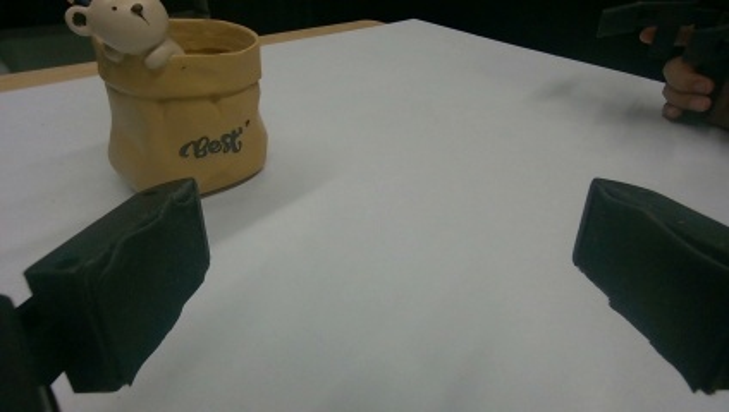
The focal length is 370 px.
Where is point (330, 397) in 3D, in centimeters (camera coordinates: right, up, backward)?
(-1.2, -6.6, -12.8)

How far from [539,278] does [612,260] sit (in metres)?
0.119

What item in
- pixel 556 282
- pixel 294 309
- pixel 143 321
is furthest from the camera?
pixel 556 282

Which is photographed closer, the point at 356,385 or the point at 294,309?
the point at 356,385

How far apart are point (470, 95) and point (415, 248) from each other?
0.255 meters

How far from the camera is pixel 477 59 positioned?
50.6 centimetres

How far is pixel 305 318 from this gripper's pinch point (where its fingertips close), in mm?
69

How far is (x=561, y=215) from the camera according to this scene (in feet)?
0.760

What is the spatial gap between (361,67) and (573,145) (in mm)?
235

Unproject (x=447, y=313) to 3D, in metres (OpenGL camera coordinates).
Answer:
(0.036, -0.047, -0.162)

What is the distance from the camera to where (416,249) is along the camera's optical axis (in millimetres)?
192

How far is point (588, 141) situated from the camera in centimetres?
32.7

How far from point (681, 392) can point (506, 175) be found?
154 mm

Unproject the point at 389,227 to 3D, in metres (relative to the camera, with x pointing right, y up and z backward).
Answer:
(0.014, -0.012, -0.204)

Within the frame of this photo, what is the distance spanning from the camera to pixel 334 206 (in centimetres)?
21.4

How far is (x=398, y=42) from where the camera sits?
535 mm

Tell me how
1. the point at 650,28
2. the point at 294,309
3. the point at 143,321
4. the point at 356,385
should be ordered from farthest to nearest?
the point at 650,28 → the point at 294,309 → the point at 356,385 → the point at 143,321

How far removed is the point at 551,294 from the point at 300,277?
0.119 metres

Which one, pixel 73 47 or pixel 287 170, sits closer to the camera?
pixel 287 170

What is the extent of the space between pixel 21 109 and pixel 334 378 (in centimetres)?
29.9

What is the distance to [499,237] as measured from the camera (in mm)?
208

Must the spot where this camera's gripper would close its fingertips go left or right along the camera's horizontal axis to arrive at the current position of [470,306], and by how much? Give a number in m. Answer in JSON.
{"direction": "right", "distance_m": 0.037}

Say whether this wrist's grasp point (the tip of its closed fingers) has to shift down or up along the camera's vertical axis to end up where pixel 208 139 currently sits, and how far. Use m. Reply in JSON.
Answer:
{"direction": "up", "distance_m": 0.035}

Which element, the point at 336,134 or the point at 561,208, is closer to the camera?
the point at 561,208

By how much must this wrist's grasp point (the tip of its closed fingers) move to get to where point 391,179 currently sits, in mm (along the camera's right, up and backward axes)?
(7, 19, -132)

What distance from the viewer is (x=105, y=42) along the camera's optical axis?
14.7 centimetres

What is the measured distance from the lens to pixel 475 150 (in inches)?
11.42
